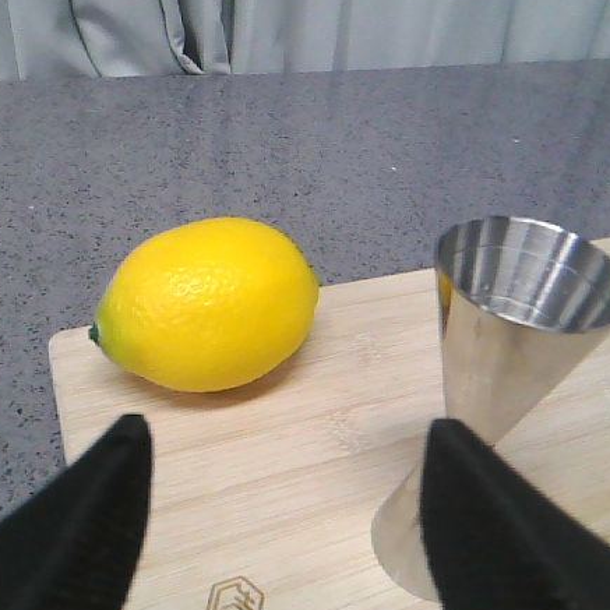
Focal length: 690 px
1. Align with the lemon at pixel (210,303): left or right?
Easy: left.
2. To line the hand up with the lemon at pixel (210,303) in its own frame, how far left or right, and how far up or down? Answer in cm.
Go 2.7 cm left and 2.6 cm down.
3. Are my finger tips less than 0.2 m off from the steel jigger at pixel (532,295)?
Yes.
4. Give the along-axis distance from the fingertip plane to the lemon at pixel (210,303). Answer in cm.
12.7 cm along the approach axis.
